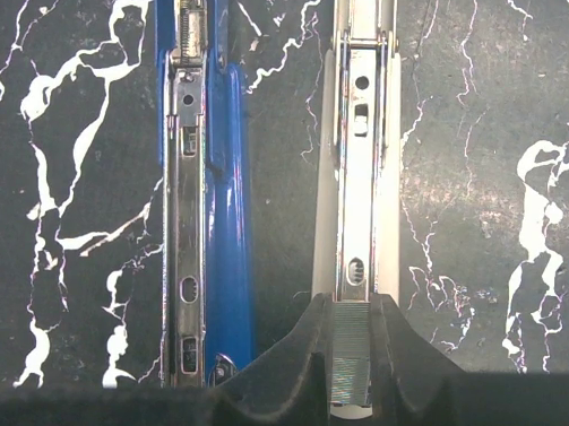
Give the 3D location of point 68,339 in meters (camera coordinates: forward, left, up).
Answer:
(0.221, 0.090, -0.054)

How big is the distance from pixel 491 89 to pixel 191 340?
0.158 m

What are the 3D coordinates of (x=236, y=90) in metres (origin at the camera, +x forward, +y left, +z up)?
(0.211, 0.019, 0.050)

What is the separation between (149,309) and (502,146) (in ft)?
0.542

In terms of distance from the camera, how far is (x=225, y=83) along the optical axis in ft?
0.672

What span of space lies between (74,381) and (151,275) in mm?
55

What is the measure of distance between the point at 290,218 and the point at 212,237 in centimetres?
3.6

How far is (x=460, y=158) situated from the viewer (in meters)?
0.201

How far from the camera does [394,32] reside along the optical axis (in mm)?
203

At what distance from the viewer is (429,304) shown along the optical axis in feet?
0.651

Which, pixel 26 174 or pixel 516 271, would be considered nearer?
pixel 516 271

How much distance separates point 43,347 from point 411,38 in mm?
205

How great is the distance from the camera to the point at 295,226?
0.210 m

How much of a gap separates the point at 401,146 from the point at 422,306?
0.225 ft

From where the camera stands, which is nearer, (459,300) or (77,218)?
(459,300)

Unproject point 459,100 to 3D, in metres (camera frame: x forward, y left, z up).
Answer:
(0.203, -0.075, 0.049)

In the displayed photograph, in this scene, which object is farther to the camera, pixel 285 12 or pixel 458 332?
pixel 285 12

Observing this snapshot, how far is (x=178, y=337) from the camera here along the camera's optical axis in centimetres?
18.5

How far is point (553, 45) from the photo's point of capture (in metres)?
0.199

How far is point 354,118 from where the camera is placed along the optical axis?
18.5 cm

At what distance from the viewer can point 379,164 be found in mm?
180
